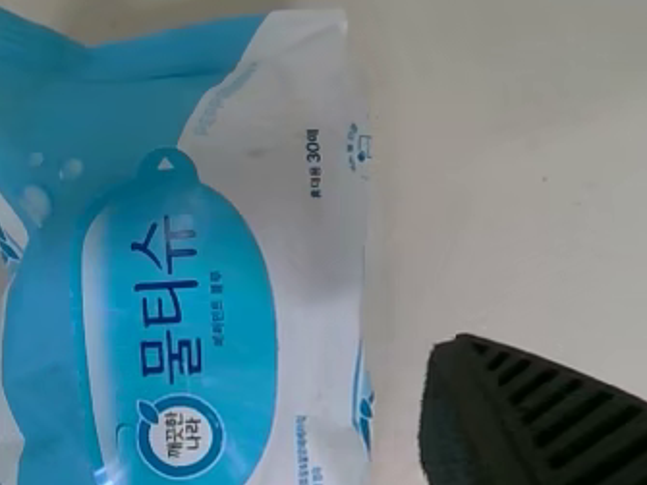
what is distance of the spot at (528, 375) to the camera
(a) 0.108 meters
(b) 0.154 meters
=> (a)
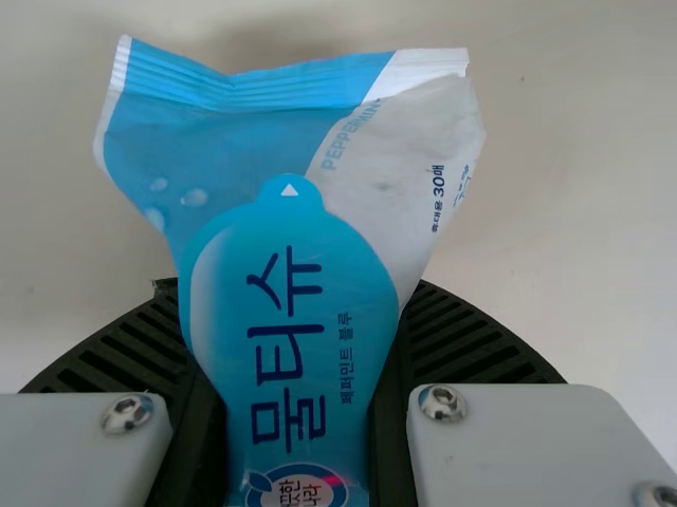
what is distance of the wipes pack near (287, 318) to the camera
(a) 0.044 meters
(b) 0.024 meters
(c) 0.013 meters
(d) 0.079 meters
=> (d)
